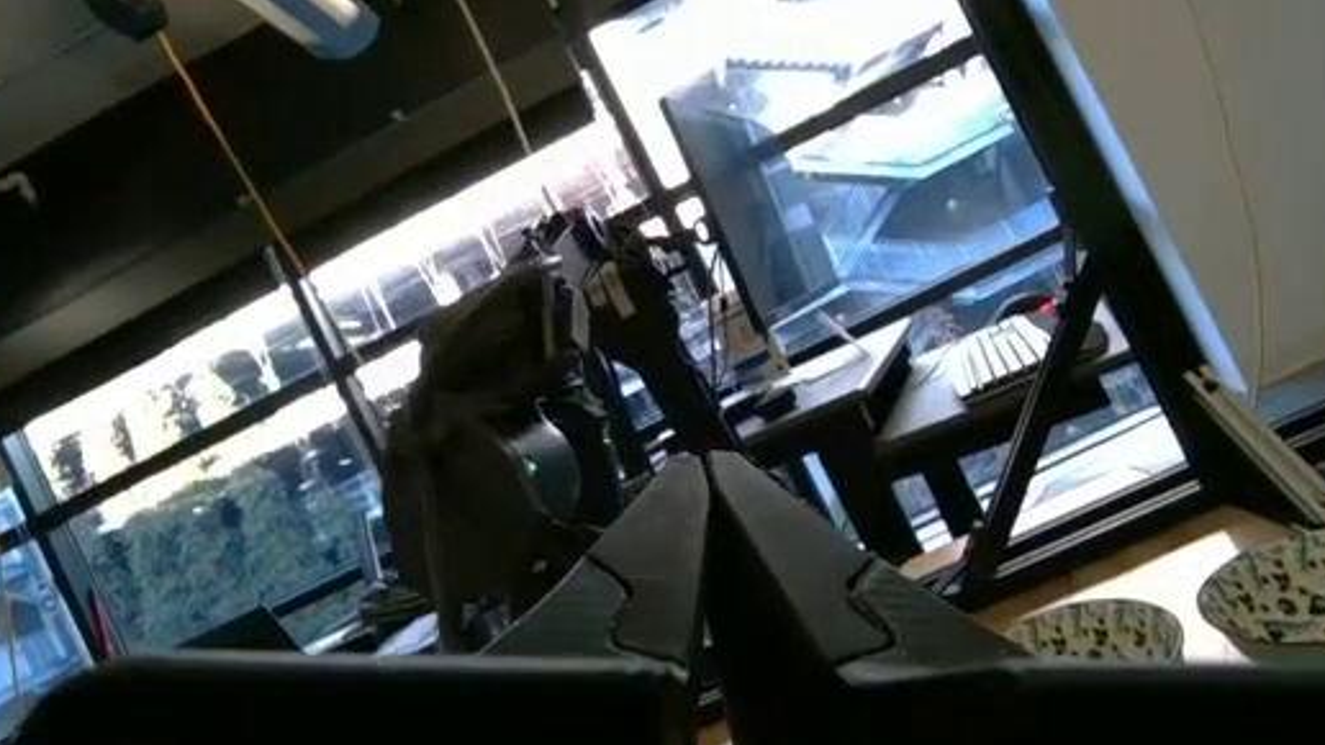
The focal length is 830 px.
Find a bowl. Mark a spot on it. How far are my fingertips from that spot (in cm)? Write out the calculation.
Where the fingertips would meet: pixel (709, 490), depth ≈ 11.0 cm
Bowl: pixel (1095, 630), depth ≈ 52.2 cm
Forward = object depth - fingertip depth = 52.2 - 11.0 = 41.2 cm
Right of the fingertips ≈ 28.3 cm
Down from the fingertips ≈ 16.2 cm
Total distance = √(forward² + right² + down²) = √(41.2² + 28.3² + 16.2²) = 52.5 cm
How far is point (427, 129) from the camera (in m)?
3.055
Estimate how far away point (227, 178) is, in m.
3.051
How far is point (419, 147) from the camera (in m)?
3.071
